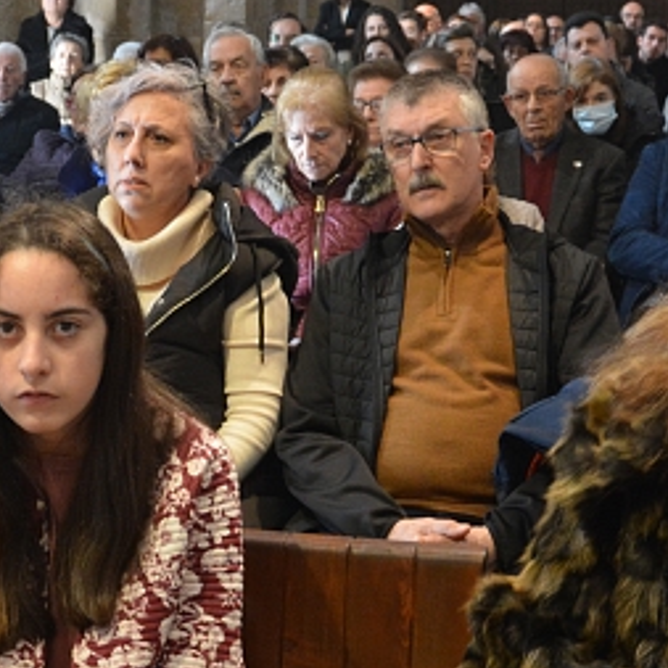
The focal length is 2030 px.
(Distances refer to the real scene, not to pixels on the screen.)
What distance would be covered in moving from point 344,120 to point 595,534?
2.84 m

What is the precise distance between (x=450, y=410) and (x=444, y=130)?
1.98 ft

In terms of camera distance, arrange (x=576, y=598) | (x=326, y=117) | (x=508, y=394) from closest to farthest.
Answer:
(x=576, y=598) → (x=508, y=394) → (x=326, y=117)

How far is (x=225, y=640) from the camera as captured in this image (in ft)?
10.0

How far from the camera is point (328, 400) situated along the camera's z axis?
4426mm

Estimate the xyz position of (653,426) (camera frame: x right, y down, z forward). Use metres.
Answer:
(0.45, 0.13, 2.94)

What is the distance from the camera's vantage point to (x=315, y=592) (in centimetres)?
346

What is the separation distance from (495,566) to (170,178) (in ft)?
4.14

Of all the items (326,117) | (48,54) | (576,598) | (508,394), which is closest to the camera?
(576,598)

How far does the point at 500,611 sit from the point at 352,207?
2.84 meters

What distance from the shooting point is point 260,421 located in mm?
4336

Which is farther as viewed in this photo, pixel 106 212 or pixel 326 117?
pixel 326 117

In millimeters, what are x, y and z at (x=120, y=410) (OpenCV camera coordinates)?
(-319, 114, 3016)

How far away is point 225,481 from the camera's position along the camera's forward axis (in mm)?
3091

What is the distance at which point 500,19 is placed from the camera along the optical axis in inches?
802

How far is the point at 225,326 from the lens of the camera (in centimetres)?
442

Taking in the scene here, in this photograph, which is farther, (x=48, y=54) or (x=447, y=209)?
(x=48, y=54)

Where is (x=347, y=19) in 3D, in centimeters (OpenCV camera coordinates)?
(9, -232, 1515)

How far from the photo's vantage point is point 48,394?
296cm

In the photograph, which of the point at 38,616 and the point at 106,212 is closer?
the point at 38,616

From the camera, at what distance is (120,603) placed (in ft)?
9.70

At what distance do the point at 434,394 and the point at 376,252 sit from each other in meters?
0.36

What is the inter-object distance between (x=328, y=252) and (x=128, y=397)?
2671 millimetres
